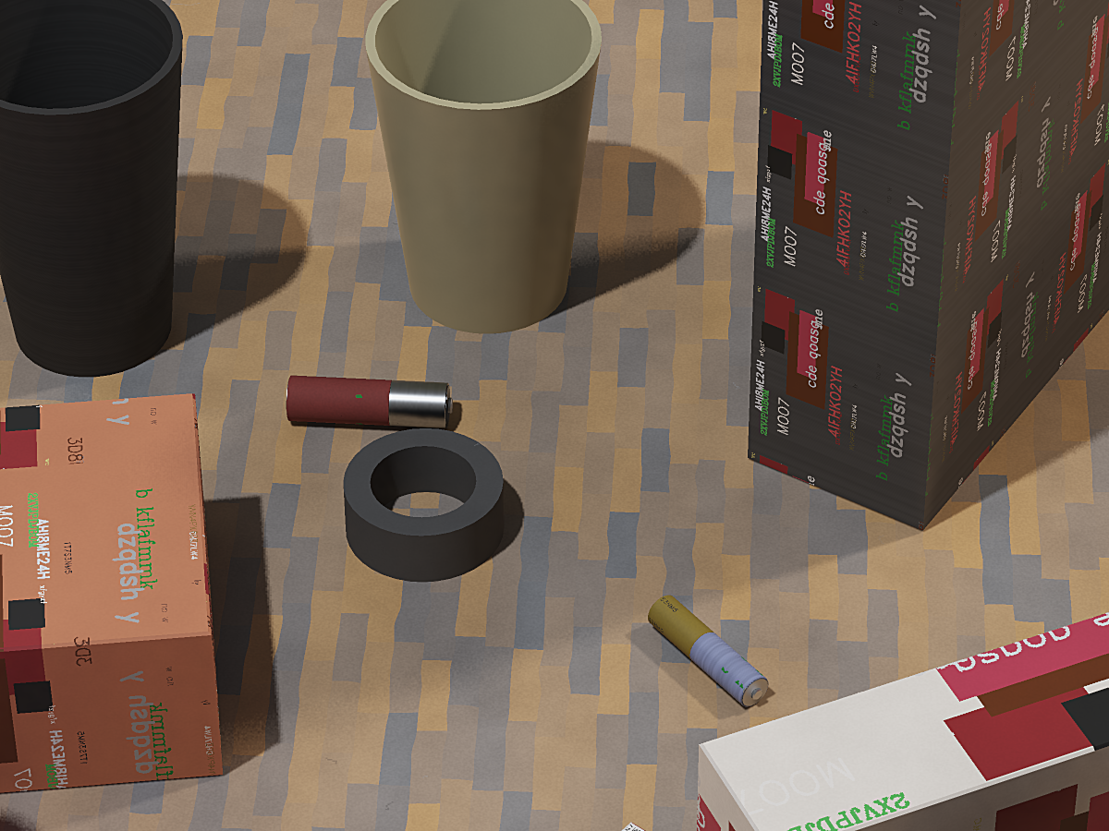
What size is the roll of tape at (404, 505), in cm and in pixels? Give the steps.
Physical size: about 4.7 cm
Edge pixels: (345, 505), (503, 505)
Size in the image = 503 - 345 = 158 px
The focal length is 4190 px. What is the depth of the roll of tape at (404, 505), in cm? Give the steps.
Depth = focal length * physical size / size in the image = 4190 * 4.7 / 158 = 124.6 cm
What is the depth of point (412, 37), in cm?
132.7
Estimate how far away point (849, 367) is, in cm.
125.0
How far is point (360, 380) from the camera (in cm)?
130.7
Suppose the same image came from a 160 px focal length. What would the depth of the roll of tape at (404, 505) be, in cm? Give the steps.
Depth = focal length * physical size / size in the image = 160 * 4.7 / 158 = 4.8 cm
